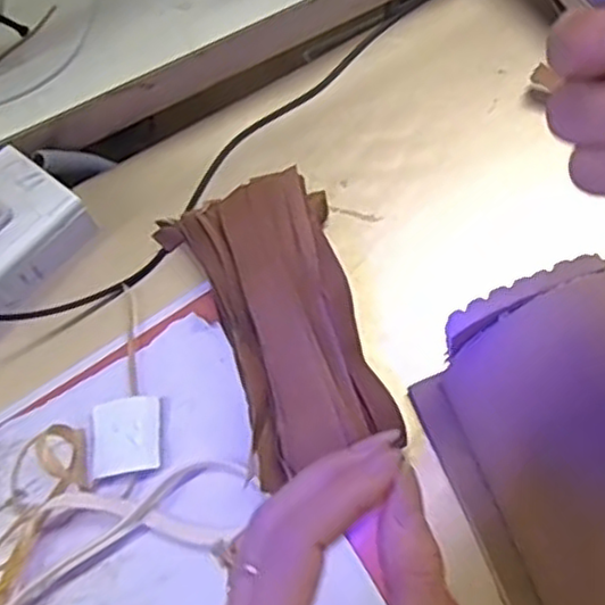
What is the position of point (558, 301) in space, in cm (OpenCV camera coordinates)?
(11.8, 0.0, 33.6)

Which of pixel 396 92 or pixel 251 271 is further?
pixel 396 92

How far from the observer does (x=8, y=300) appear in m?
0.478

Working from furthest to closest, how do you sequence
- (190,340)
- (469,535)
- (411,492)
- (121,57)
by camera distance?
(121,57), (190,340), (469,535), (411,492)

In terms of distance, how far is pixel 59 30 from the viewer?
0.535m

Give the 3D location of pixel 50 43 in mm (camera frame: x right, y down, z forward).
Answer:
(-175, -182, 530)

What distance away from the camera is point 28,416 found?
0.464 metres

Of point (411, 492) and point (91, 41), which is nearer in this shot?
point (411, 492)

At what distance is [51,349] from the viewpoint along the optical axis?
0.477 meters

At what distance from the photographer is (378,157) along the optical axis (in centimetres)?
50.3

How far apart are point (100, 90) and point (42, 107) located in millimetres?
38

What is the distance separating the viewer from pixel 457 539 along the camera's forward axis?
41.5 cm

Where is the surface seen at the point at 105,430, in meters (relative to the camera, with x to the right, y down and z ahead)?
(-0.109, 0.070, 0.449)

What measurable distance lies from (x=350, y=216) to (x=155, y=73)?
16.8 centimetres

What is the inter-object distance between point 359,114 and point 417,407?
213 mm

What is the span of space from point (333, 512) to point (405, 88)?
36.2 centimetres

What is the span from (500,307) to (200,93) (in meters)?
0.293

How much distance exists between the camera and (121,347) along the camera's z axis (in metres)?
0.470

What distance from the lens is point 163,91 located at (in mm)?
521

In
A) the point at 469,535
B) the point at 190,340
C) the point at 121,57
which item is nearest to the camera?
the point at 469,535

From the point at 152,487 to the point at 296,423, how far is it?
0.095 metres

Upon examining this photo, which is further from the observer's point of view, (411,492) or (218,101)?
(218,101)

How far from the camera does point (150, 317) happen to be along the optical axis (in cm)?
47.9
